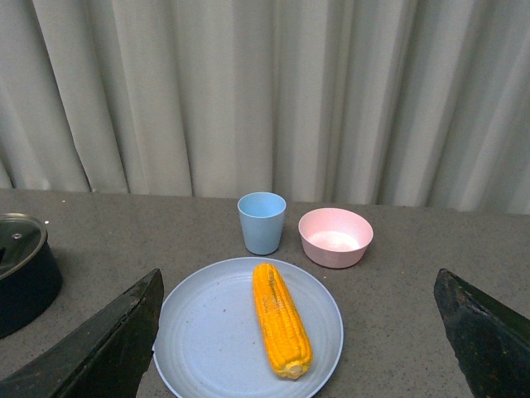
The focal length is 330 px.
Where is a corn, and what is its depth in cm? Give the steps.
Position in the image: (286, 340)
Opposite edges: (261, 326), (298, 315)
Span in the image = √((298 - 261)² + (326 - 315)²) = 39 px
Real span ≈ 4.5 cm
Depth = focal length × real span / span in the image = 330 × 4.5 / 39 = 38.1 cm
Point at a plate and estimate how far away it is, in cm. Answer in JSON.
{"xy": [209, 350], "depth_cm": 39.3}
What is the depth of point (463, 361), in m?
0.087
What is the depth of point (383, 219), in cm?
65.4
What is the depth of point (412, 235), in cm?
60.8
